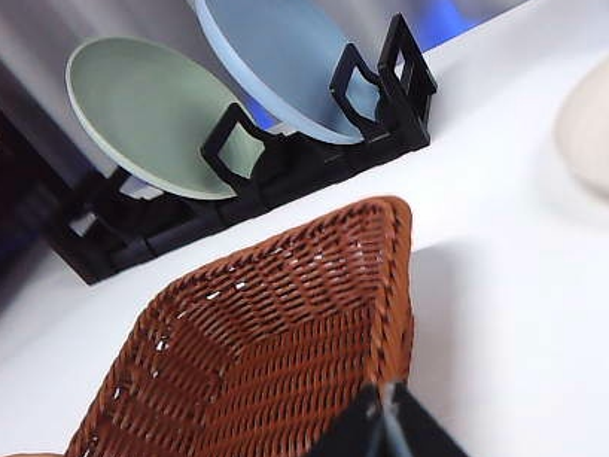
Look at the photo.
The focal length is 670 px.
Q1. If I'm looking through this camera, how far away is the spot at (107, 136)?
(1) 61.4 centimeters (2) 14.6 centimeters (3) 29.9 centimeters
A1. 1

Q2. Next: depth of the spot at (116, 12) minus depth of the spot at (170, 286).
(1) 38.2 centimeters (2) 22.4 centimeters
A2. 1

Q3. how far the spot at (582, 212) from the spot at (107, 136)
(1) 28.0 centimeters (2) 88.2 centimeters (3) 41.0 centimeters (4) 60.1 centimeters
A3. 3

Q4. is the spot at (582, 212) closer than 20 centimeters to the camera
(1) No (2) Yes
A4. 1

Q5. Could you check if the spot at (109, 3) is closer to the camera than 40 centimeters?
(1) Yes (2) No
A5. 2

